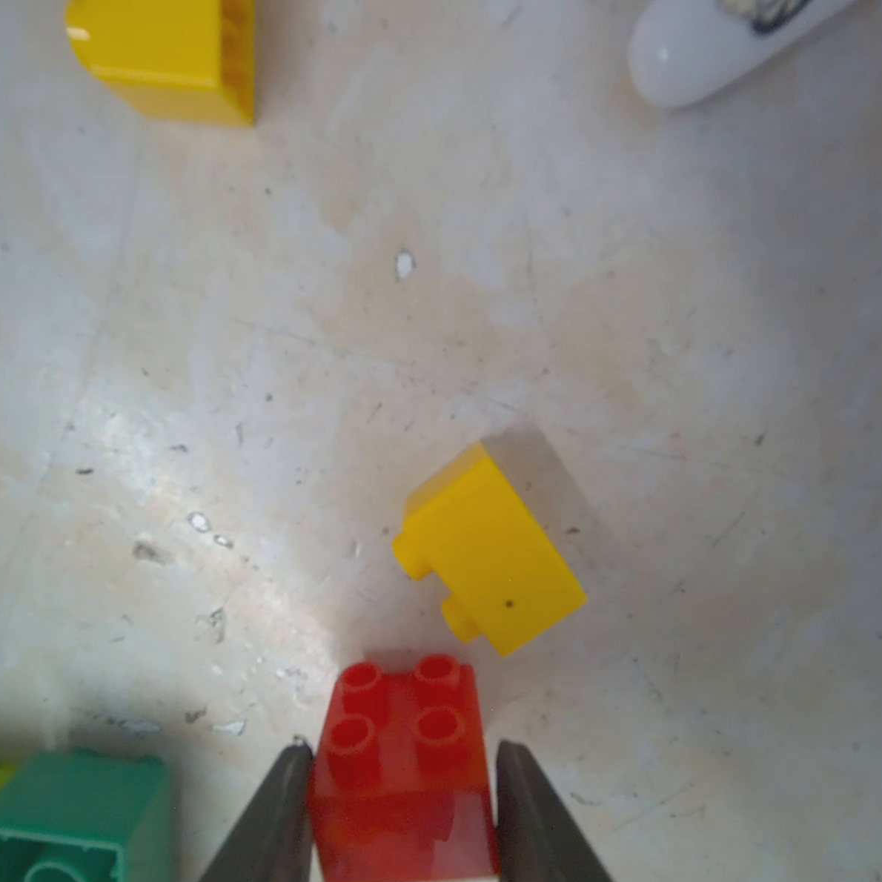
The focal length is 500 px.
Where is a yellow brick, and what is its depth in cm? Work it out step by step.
Location: (490, 554)
Edges: (444, 584), (535, 519)
Size in the image = √((535 - 444)² + (584 - 519)²) = 112 px
True size ≈ 2.0 cm
Depth = focal length × true size / size in the image = 500 × 2.0 / 112 = 8.9 cm
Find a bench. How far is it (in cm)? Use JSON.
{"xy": [786, 386], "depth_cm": 9.5}
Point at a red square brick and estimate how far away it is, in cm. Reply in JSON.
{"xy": [401, 769], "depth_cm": 8.5}
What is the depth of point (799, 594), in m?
0.10
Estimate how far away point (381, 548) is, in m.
0.11
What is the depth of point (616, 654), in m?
0.11
